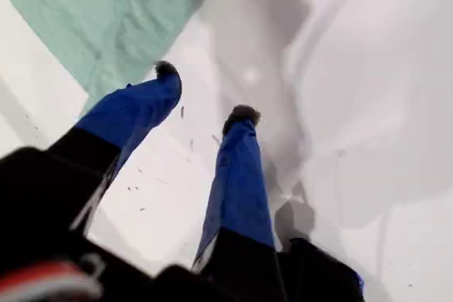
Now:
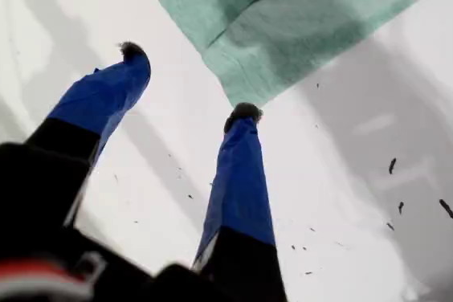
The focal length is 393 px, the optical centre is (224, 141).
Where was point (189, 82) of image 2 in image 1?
[25, 45]
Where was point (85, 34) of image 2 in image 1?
out of view
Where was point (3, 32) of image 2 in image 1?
out of view
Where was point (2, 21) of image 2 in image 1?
out of view
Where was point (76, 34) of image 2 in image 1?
out of view
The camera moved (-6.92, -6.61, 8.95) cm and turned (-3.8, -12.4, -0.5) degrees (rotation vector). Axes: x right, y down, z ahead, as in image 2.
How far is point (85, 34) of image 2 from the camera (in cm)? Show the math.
In image 1: out of view, so can't triangulate
Estimated depth ≈ 29.5 cm
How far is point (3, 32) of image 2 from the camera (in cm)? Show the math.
In image 1: out of view, so can't triangulate
Estimated depth ≈ 33.7 cm
